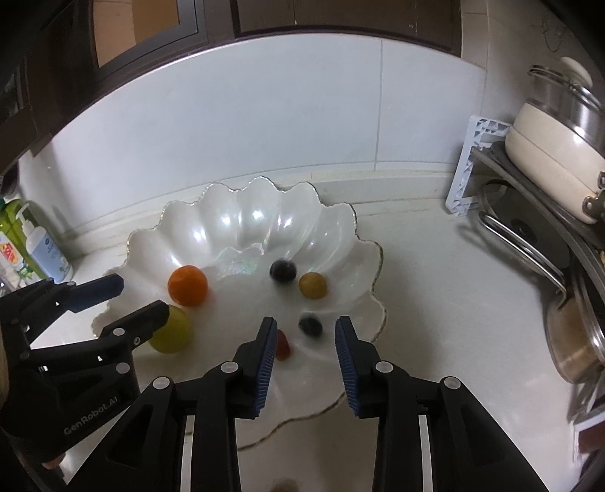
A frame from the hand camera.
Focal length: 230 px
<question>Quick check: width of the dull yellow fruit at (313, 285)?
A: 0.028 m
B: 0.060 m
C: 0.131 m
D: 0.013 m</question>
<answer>A</answer>
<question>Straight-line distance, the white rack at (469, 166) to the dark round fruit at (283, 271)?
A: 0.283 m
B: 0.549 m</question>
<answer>A</answer>
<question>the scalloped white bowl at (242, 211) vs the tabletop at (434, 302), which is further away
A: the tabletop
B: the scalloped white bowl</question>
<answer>B</answer>
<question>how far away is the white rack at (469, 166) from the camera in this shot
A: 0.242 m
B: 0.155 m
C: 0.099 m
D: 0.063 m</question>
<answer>A</answer>
